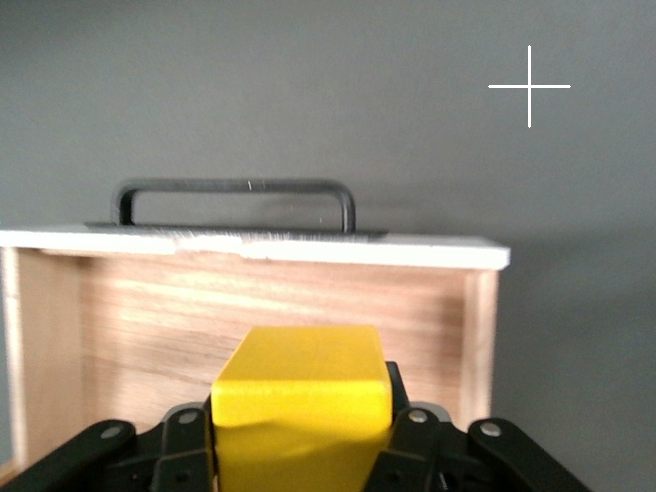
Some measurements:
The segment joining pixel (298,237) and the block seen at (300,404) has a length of 151 mm.
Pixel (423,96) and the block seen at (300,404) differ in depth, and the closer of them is the block seen at (300,404).
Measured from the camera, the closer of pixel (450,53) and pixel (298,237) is pixel (298,237).
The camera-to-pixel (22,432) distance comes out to 278 mm.
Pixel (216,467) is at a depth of 114 mm.
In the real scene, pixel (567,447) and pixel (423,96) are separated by 361 mm, point to point.
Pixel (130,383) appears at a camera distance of 315 mm.
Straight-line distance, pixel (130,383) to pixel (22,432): 72 mm.
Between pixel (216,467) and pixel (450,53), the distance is 350 mm.
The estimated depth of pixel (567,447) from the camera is 382 mm.
